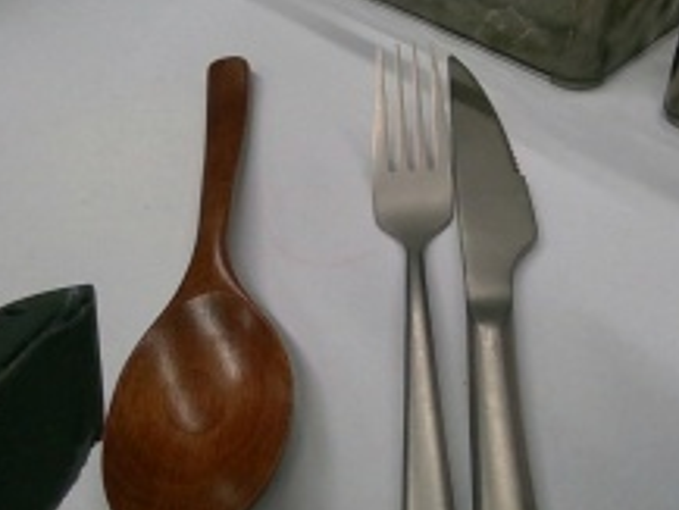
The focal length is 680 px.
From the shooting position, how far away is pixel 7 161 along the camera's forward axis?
240 millimetres

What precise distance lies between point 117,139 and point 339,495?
0.155 m

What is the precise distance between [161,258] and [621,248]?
0.127m

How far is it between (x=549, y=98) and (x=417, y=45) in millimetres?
58

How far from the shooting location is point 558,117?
0.217 metres

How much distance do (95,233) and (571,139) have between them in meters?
0.149

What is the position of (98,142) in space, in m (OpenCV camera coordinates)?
(-0.085, -0.040, 0.240)

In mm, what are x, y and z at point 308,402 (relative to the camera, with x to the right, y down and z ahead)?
(-7, 34, 159)

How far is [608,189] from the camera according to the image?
0.193 metres

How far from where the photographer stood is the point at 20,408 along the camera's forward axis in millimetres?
67

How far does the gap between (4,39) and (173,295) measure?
0.190m

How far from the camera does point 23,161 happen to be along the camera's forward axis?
23.9 centimetres

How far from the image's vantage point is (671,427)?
0.470 feet

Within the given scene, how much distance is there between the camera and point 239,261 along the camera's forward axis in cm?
19.2

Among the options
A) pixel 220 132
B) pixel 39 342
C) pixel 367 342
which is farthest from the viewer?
pixel 220 132

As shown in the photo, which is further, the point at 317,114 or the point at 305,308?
the point at 317,114

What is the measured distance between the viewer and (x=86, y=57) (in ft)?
0.928

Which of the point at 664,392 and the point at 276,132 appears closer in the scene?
the point at 664,392

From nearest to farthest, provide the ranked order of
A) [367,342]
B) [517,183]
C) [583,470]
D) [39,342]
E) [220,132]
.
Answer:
[39,342] < [583,470] < [367,342] < [517,183] < [220,132]

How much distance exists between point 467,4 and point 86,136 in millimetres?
143

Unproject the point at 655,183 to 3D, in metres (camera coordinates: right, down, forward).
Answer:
(0.090, -0.020, 0.192)

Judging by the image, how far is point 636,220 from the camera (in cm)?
18.4

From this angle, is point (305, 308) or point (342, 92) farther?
point (342, 92)
